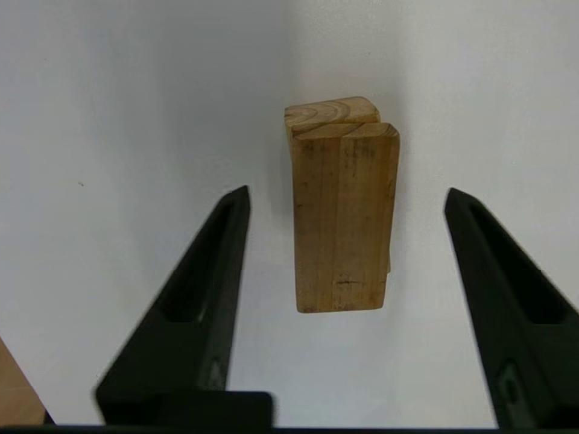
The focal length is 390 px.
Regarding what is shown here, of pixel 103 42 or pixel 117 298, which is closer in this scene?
pixel 103 42

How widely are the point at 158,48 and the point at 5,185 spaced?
7.9 cm

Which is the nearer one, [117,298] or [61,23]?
[61,23]

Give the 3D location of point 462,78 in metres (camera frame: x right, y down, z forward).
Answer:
(0.065, -0.052, 0.142)

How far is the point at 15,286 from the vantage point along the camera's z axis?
168 mm

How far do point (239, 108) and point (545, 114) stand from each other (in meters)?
0.121

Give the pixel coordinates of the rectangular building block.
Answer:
(342, 223)

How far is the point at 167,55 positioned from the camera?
0.135 meters

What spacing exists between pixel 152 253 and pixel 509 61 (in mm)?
160

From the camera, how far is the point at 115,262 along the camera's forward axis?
0.551 feet

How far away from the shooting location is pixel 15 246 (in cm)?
16.1

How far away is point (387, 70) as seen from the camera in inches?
5.50

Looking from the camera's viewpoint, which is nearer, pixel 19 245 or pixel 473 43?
pixel 473 43

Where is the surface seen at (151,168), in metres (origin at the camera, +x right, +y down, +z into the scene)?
(-0.053, -0.019, 0.152)

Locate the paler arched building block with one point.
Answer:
[330, 111]

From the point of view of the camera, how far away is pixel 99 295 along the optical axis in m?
0.174

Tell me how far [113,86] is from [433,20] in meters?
0.114

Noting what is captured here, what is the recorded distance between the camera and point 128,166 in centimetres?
15.1

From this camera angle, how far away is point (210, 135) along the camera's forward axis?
0.149 m
